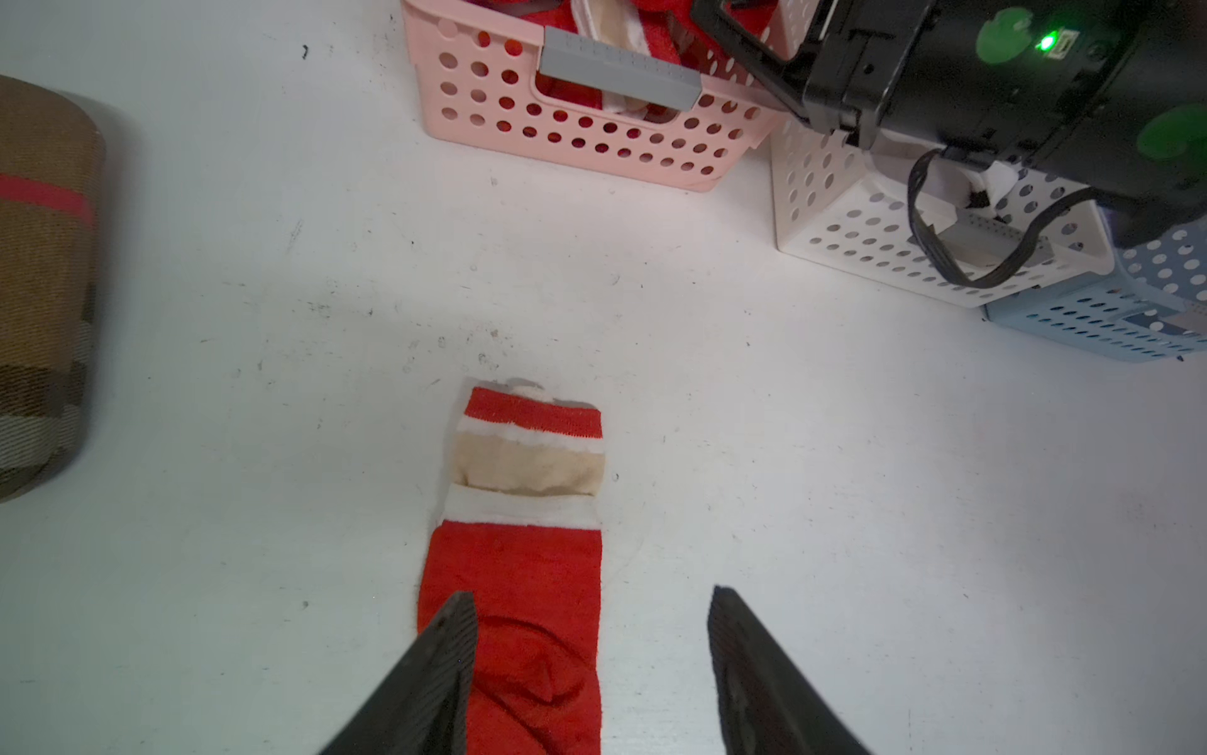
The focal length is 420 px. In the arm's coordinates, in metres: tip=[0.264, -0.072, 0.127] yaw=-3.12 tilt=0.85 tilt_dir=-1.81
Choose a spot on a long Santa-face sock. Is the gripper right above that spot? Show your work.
Long Santa-face sock: pixel (513, 548)
Where the gripper would land: (528, 571)
Offset right in the image ≈ -0.008 m
Offset up in the image ≈ 0.009 m
Image right, in the arm's axes = (cos(yaw), sin(yaw)) = (cos(-3.12), sin(-3.12)) = (-1.000, -0.022)
Image up, in the arm's axes = (-sin(yaw), cos(yaw)) = (0.022, -1.000)
Move = offset right · image right + offset up · image up = -0.008 · (-1.000, -0.022) + 0.009 · (0.022, -1.000) = (0.008, -0.009) m
Goal = tip + move = (0.264, -0.072) + (0.008, -0.009) = (0.272, -0.081) m
Length of the move = √(0.008² + (-0.009)²) = 0.012 m
Lined up (within 0.02 m)? 0.012 < 0.02, so yes
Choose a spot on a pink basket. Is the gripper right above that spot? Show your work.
Pink basket: pixel (475, 51)
Where the gripper would land: (528, 571)
Offset right in the image ≈ -0.045 m
Offset up in the image ≈ 0.213 m
Image right, in the arm's axes = (cos(yaw), sin(yaw)) = (cos(-3.12), sin(-3.12)) = (-1.000, -0.022)
Image up, in the arm's axes = (-sin(yaw), cos(yaw)) = (0.022, -1.000)
Move = offset right · image right + offset up · image up = -0.045 · (-1.000, -0.022) + 0.213 · (0.022, -1.000) = (0.050, -0.212) m
Goal = tip + move = (0.264, -0.072) + (0.050, -0.212) = (0.314, -0.284) m
Length of the move = √(0.050² + (-0.212)²) = 0.218 m
Lined up (within 0.02 m)? 0.218 ≥ 0.02, so no
